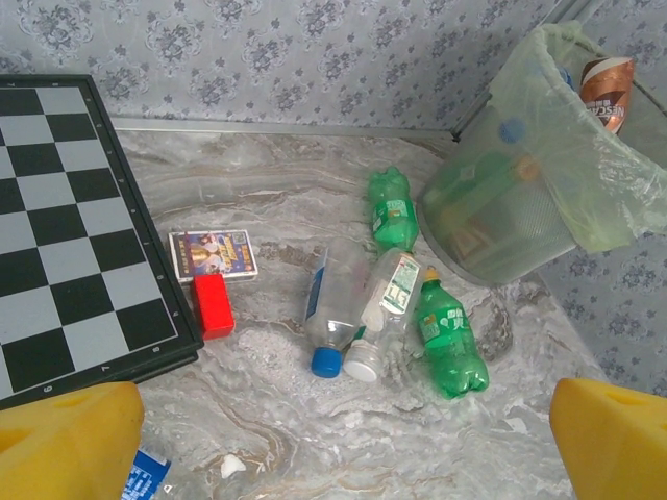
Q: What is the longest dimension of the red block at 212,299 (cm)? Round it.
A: 6
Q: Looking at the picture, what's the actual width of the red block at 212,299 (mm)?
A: 29
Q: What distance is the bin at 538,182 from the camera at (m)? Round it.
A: 0.47
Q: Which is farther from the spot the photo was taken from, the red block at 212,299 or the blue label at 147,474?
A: red block
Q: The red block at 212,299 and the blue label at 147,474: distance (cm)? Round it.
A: 16
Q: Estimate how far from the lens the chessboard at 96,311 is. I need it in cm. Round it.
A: 35
